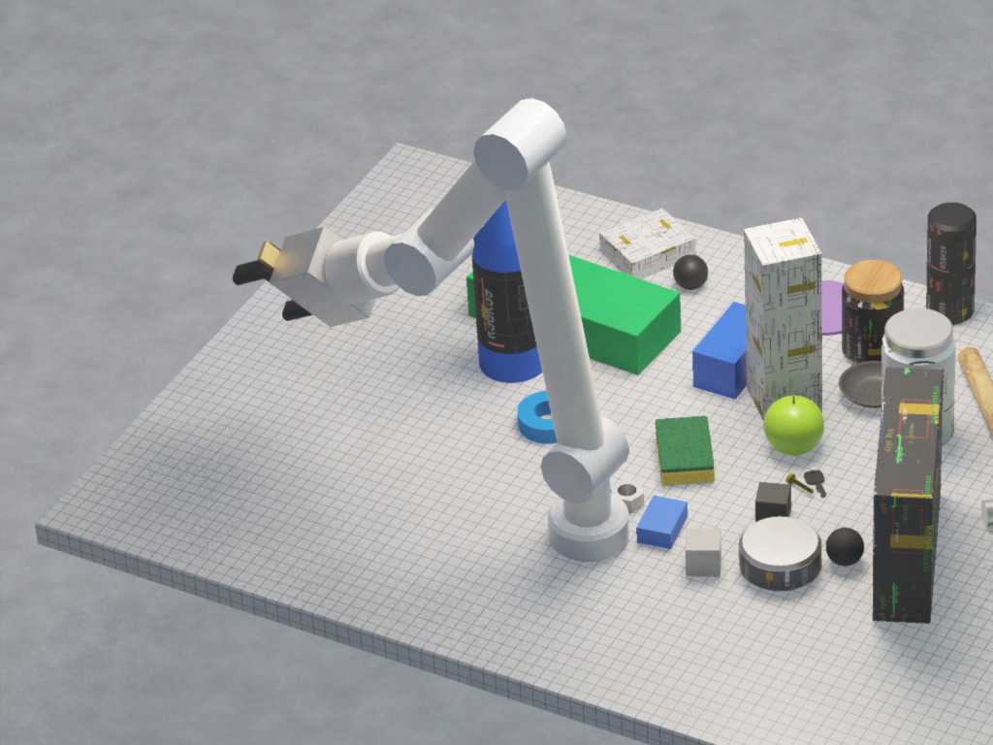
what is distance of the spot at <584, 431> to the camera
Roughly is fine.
4.2 meters.

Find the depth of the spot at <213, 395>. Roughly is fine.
4.5 meters.

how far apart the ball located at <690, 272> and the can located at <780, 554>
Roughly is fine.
0.5 meters.

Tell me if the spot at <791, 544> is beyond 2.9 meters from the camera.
Yes.

